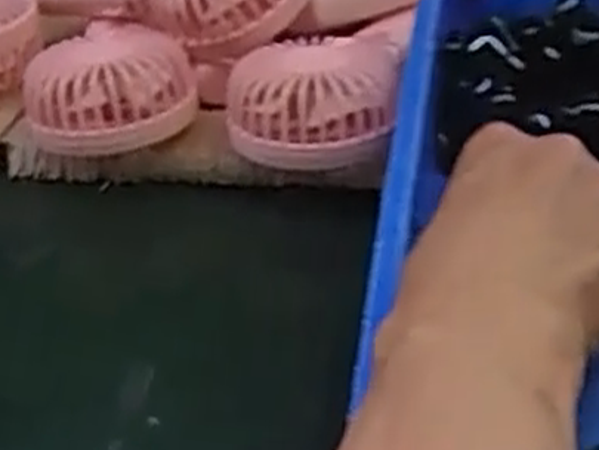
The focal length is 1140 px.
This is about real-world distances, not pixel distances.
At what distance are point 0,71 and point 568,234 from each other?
1.248 ft

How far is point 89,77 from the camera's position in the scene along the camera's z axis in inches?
22.48

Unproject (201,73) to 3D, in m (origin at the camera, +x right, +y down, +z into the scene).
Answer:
(-0.053, -0.082, 0.615)

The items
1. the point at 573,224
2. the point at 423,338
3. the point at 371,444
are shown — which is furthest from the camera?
the point at 573,224

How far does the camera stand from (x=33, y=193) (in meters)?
0.604

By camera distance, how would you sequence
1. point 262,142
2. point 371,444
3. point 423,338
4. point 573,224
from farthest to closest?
point 262,142 > point 573,224 > point 423,338 > point 371,444

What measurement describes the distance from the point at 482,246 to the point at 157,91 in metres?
0.272

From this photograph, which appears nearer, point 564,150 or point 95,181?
point 564,150

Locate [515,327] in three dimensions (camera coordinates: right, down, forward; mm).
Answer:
(61, 29, 328)

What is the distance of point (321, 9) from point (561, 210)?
0.275m

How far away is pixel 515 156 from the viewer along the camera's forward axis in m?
0.387

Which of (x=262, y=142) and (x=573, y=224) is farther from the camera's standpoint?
(x=262, y=142)

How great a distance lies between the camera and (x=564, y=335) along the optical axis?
334 mm

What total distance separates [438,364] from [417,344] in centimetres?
1.1

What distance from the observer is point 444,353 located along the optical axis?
31.9 centimetres

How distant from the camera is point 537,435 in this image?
0.296m

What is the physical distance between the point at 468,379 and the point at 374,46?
0.335 m

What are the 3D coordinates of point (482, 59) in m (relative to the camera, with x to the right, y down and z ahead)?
(0.089, -0.080, 0.555)

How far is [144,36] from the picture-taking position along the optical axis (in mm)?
613

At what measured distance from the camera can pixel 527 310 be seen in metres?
0.334

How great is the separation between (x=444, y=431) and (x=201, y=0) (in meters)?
0.362

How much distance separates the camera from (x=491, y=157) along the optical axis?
1.297ft

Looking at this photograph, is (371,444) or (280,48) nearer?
(371,444)
